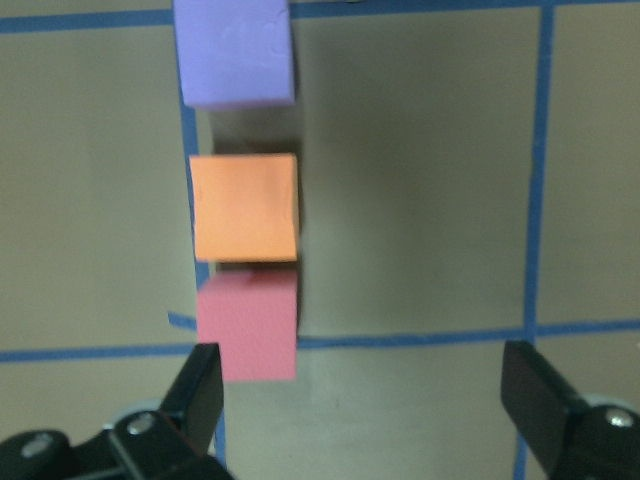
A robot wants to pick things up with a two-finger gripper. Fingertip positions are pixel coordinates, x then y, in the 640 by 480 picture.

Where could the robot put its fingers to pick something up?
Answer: [[187, 203], [311, 203]]

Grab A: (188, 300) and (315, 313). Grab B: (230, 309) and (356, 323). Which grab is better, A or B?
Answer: A

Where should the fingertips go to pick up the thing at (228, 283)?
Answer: [[192, 319], [312, 319]]

